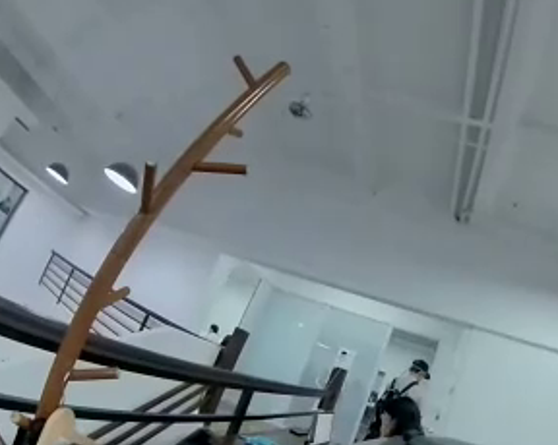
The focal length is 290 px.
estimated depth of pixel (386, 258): 3.15 metres
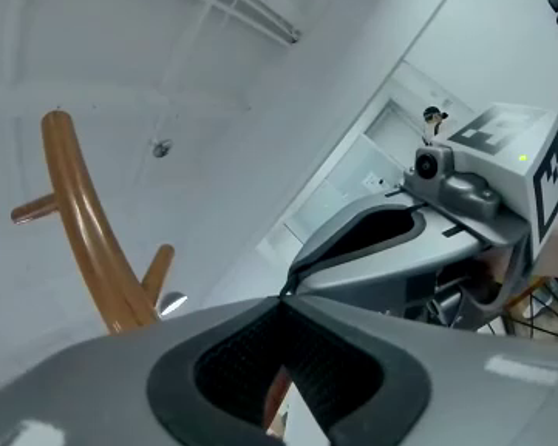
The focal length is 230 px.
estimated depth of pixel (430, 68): 1.96 metres
